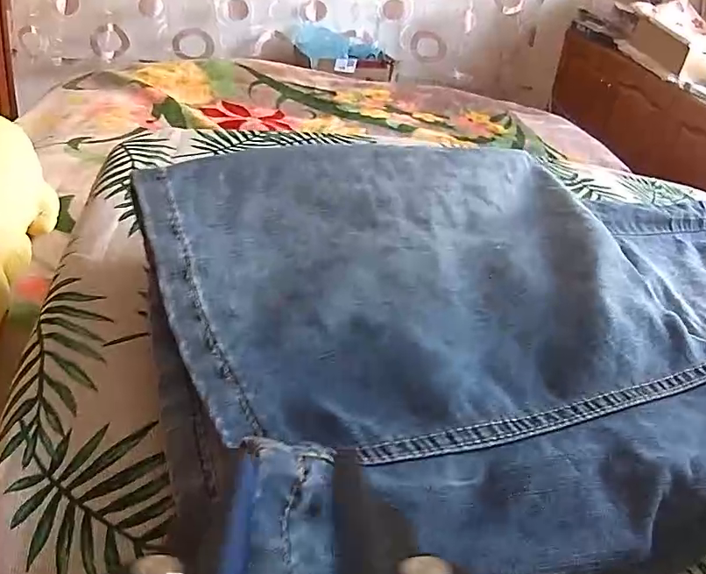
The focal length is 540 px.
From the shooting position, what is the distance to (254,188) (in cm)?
23.9

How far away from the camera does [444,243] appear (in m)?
0.258

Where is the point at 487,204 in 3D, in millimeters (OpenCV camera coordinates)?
(75, -46, 291)

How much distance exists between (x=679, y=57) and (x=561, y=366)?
191.2 centimetres

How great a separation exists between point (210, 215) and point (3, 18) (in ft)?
3.752

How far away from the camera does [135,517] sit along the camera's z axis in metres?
0.166

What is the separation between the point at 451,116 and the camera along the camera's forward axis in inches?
53.15

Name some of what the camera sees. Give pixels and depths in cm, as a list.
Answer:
- leaf-print bed [78, 471]: 17.4 cm
- wooden sideboard [700, 132]: 145.9 cm

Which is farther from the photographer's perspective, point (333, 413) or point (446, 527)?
point (333, 413)

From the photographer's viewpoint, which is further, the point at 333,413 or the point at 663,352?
the point at 663,352

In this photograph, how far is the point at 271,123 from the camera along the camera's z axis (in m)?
1.138

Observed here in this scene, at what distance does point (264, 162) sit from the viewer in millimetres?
249

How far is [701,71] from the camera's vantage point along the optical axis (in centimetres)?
152.4

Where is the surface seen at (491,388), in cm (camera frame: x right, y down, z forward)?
(5.3, 3.7, 19.8)

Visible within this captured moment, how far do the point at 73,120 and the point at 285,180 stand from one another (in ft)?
2.909

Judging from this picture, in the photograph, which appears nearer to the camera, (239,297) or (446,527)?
(446,527)

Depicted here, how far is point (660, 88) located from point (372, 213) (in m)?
1.875

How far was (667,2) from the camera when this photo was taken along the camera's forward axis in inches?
68.49
